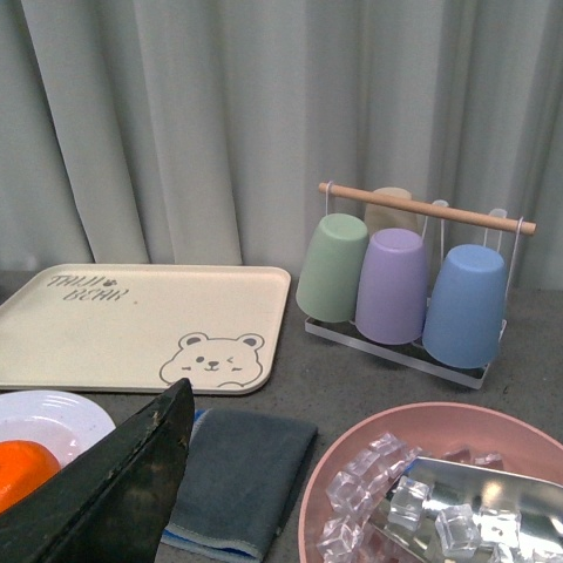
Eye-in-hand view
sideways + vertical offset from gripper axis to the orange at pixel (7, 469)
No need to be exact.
In the end effector's frame, pointing the fingers straight at the orange at pixel (7, 469) calls for a shift of 0.26 m to the left and 0.23 m down.
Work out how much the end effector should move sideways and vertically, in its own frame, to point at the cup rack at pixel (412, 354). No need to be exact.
You'd move 0.08 m to the right and 0.27 m down.
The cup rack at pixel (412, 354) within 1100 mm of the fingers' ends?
yes
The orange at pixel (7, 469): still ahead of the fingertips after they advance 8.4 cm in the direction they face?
yes
